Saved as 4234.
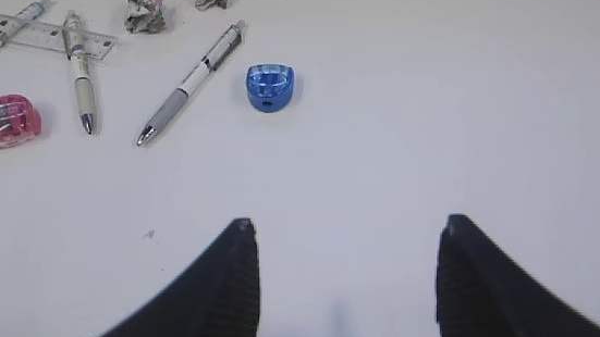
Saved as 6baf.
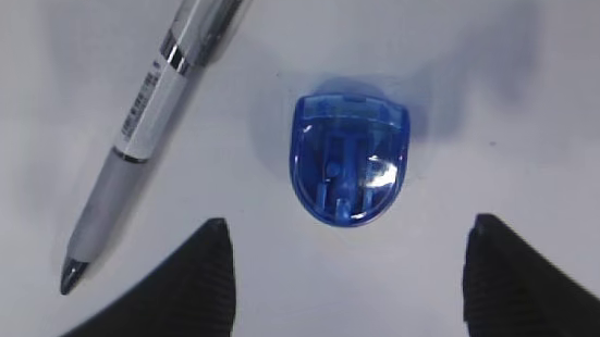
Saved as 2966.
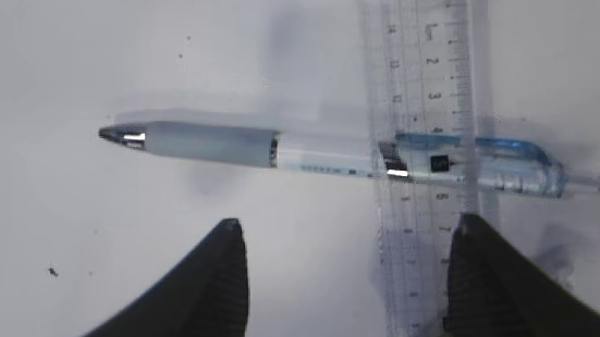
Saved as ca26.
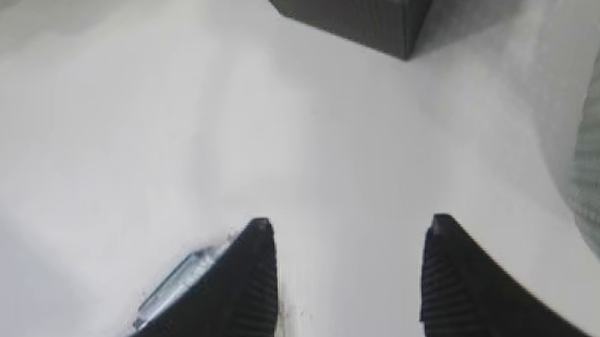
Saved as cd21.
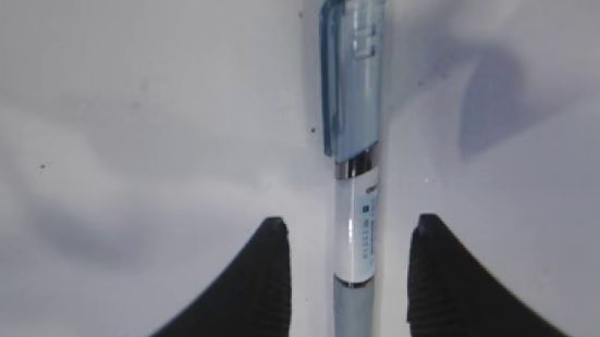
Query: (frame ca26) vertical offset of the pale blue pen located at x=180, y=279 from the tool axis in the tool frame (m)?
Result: 0.107 down
